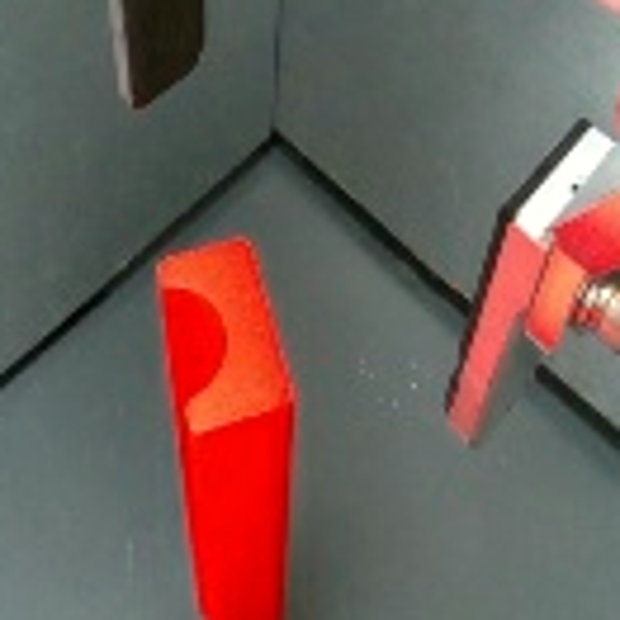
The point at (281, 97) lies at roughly 414 millimeters from the camera.
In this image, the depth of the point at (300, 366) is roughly 349 millimeters.
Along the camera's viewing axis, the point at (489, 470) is 327 millimeters out.
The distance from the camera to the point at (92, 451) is 322 millimeters.
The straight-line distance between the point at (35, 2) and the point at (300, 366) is 176 millimeters.
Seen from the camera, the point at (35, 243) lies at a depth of 338 millimeters.
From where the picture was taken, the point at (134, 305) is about 362 millimeters away.
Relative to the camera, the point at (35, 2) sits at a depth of 337 millimeters.
